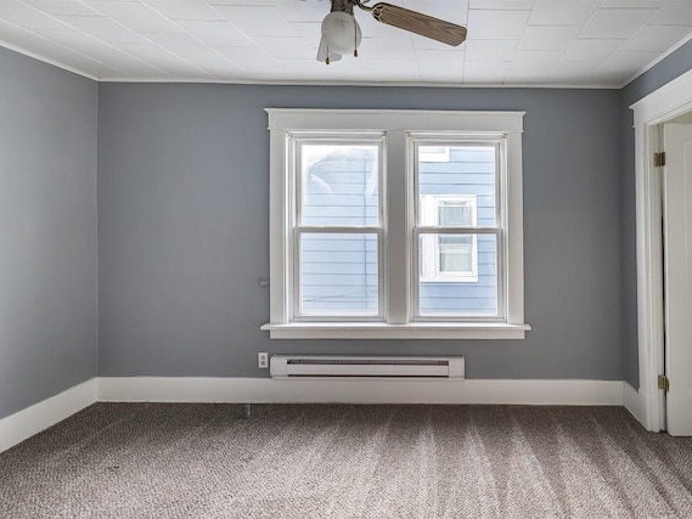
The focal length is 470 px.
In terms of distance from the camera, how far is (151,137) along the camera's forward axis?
142 inches

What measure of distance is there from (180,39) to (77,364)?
2375 millimetres

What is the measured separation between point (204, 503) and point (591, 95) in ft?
12.1

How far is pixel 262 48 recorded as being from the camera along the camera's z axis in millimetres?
2908

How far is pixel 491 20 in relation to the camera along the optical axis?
248 cm

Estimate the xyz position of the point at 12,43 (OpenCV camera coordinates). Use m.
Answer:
(-1.98, -1.29, 2.82)

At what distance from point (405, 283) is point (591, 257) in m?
1.40

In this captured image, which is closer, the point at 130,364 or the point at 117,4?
the point at 117,4

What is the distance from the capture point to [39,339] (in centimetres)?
311

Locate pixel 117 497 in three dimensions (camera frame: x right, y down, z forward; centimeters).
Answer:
(-113, 118, 234)

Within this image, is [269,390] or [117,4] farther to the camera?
[269,390]

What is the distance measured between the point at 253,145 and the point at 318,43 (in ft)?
3.40

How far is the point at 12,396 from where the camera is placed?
2.92m

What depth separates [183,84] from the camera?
3.58 meters

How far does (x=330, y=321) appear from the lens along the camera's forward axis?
12.1ft

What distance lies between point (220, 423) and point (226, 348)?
1.94ft

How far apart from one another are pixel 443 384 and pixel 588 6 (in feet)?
8.41

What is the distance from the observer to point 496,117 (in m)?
3.55

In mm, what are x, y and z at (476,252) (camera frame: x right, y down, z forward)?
(1007, -57, 3678)

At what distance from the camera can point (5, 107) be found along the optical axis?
2832 mm

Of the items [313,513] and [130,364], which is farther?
[130,364]
